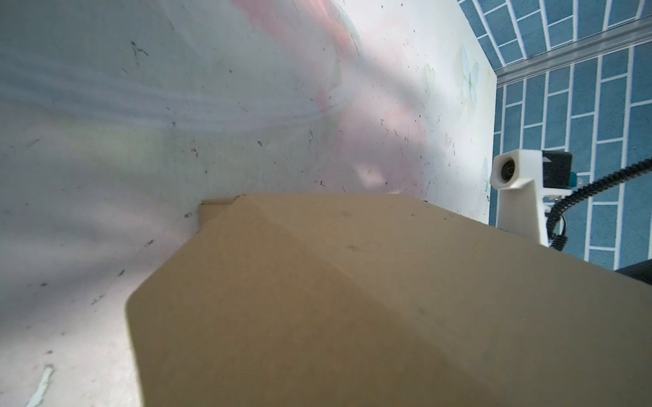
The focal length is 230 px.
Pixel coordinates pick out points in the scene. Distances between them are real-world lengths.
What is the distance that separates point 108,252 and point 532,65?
2.854 ft

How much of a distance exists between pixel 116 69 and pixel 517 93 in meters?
0.843

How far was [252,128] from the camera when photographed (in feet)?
0.506

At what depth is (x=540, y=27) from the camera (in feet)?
1.571

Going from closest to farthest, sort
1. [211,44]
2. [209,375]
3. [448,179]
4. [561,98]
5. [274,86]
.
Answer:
[209,375]
[211,44]
[274,86]
[448,179]
[561,98]

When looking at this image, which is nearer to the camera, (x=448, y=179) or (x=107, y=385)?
(x=107, y=385)

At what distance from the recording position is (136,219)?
11.5cm

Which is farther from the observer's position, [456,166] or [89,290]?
[456,166]

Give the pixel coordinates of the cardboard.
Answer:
(352,299)

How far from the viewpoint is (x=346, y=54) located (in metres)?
0.212

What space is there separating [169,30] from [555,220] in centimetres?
31.7

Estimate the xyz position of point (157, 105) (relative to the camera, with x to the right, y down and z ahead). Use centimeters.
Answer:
(-8.3, -5.7, 11.9)

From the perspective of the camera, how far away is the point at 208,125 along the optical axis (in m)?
0.136

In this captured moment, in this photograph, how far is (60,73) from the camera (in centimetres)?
9.7

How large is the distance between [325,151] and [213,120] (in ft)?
0.307

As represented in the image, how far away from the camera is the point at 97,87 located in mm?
104

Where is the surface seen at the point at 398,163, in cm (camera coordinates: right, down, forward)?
(10.0, -6.7, 28.1)

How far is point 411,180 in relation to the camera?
306 mm
